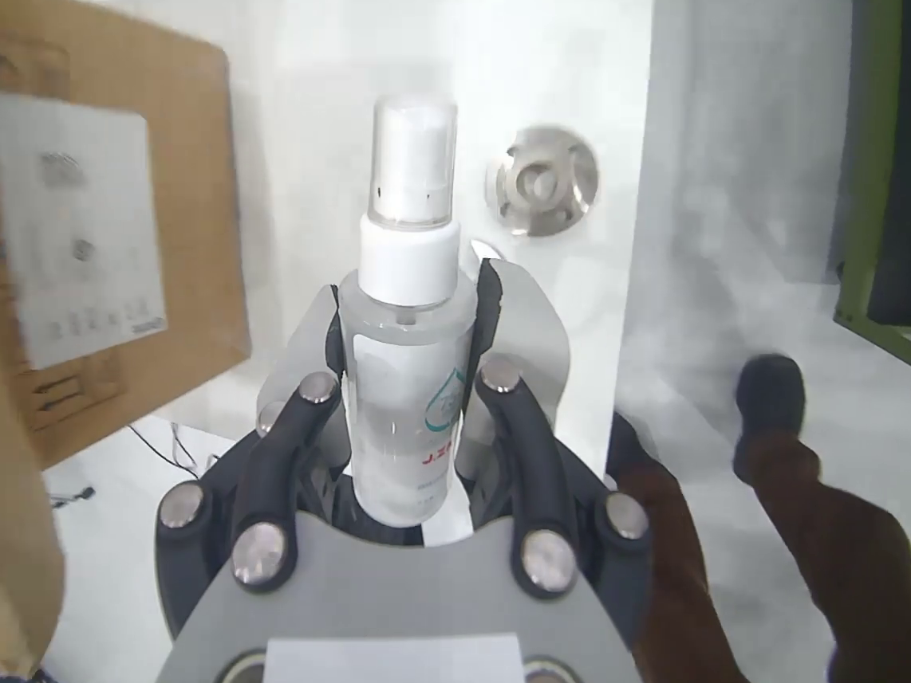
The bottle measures 0.035 meters across.
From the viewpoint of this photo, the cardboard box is 0.187 meters away.
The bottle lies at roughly 0.092 meters from the camera.
